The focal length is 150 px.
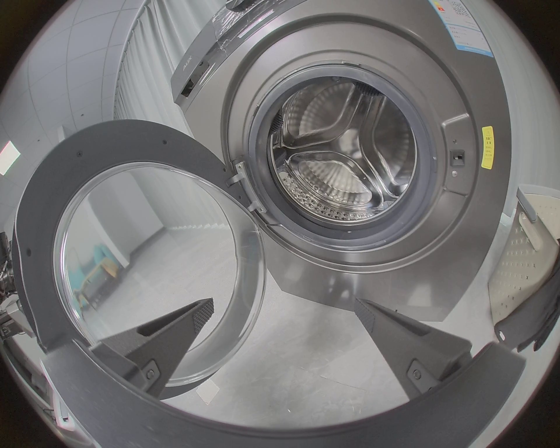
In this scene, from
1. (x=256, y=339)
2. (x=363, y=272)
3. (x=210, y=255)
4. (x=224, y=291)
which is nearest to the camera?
(x=363, y=272)

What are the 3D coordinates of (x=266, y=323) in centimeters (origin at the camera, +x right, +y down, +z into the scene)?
(-5.3, 39.1, 52.6)

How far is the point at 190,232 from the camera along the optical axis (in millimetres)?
1933

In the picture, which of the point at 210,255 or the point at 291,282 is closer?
the point at 291,282

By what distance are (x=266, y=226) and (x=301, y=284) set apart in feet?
0.786

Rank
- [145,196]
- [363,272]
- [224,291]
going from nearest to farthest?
[363,272] → [224,291] → [145,196]

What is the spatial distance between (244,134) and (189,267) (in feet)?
4.086

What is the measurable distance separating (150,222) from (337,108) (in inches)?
146.46

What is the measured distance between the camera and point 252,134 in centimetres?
25.1

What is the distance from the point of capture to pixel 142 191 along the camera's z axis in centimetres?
244.1

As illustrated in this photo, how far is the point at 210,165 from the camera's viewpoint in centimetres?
26.1

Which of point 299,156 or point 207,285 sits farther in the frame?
point 207,285

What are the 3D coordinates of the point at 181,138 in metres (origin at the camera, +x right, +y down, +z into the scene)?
(-0.171, -0.147, 0.212)

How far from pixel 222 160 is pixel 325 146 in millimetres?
335

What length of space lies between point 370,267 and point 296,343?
36.1cm

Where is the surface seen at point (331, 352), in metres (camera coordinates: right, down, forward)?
(0.155, 0.388, 0.358)

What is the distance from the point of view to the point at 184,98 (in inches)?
10.31

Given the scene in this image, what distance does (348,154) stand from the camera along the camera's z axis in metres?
0.439

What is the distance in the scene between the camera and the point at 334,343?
14.92 inches

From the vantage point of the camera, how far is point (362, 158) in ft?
1.381

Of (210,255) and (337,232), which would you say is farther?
(210,255)

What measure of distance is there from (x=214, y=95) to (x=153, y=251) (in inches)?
101.88

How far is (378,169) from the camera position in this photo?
1.346ft
